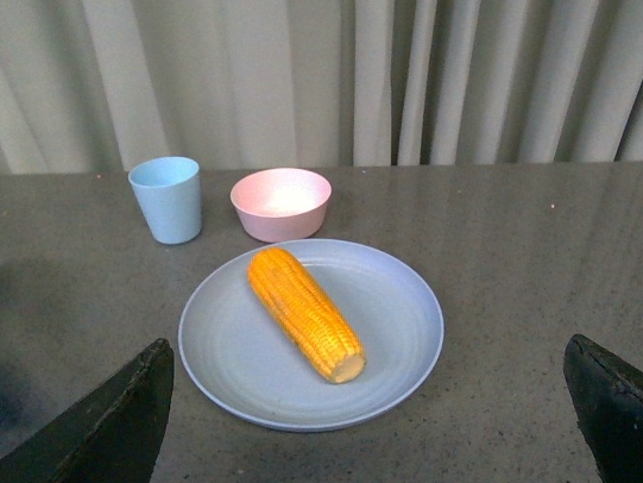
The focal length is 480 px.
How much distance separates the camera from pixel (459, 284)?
Roughly 48.2 centimeters.
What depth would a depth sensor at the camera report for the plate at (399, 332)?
41.7 centimeters or so.
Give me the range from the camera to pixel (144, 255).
53.8 centimeters or so.
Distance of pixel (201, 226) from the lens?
It's about 58.0 centimeters away.
